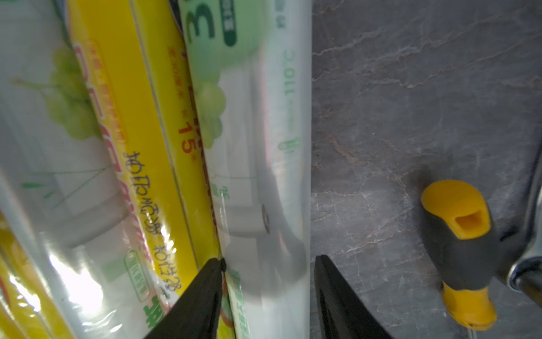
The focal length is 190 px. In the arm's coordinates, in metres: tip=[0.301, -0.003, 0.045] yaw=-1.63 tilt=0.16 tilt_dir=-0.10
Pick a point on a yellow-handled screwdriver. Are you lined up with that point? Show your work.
Yellow-handled screwdriver: pixel (460, 239)
Spot straight below the gripper: (268, 273)
Error right in the picture: about 0.100 m
Error up in the picture: about 0.013 m
Picture right, in the arm's axes = (cos(yaw), sin(yaw)) = (cos(-1.63), sin(-1.63)) = (-0.059, -0.998)
Picture up, in the arm's axes = (-sin(yaw), cos(yaw)) = (0.998, -0.059)
Move = error right * picture right + error up * picture up = 0.100 * (-0.059, -0.998) + 0.013 * (0.998, -0.059) = (0.007, -0.101) m
Target = tip + move = (0.301, -0.003) + (0.007, -0.101) = (0.308, -0.104) m
Length of the move = sqrt(0.007^2 + (-0.101)^2) = 0.101 m
Lined up (within 0.02 m)? 0.101 >= 0.02, so no
